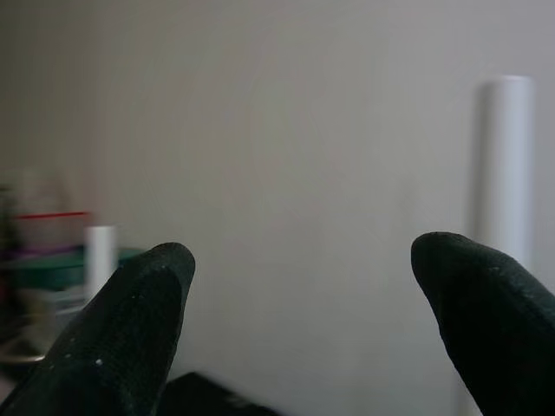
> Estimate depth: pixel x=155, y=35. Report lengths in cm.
Approx. 84.0cm
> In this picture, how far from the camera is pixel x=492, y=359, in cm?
Approx. 6.6cm
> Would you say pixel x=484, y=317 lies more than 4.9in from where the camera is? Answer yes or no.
No
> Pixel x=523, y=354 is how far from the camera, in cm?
Approx. 6.1cm
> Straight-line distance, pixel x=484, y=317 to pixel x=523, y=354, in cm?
Approx. 0.9cm
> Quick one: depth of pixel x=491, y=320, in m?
Approx. 0.067m
